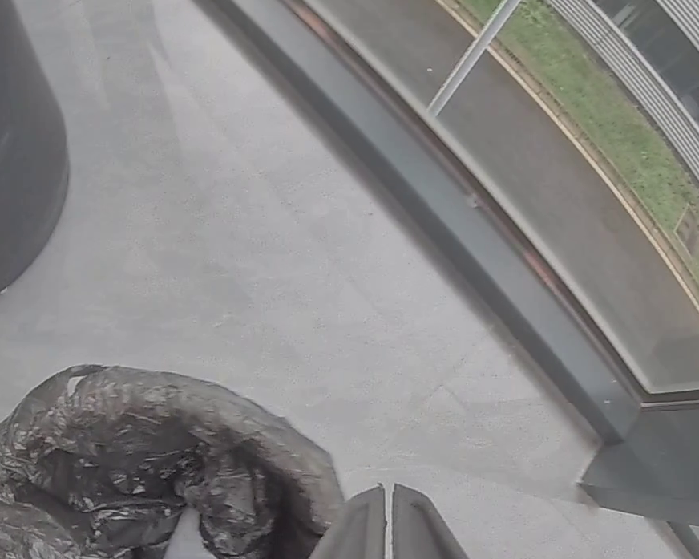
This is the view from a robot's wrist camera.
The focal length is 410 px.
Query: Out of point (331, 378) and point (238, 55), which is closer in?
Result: Point (331, 378).
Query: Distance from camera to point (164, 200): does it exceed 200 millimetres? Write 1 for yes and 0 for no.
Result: 1
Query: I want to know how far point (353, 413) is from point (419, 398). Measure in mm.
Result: Approximately 82 millimetres.
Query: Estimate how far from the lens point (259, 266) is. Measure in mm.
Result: Approximately 479 millimetres.
